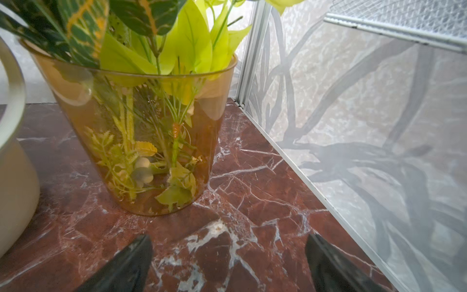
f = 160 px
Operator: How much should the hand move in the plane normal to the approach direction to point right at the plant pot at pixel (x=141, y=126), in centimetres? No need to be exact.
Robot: 7 left / 5 up
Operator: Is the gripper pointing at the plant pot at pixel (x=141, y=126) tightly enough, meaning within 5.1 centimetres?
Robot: No
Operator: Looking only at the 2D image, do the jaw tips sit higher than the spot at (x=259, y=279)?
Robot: Yes
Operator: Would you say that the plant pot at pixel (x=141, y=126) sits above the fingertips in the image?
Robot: Yes
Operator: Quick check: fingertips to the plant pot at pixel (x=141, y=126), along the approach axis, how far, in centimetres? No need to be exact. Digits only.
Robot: 5
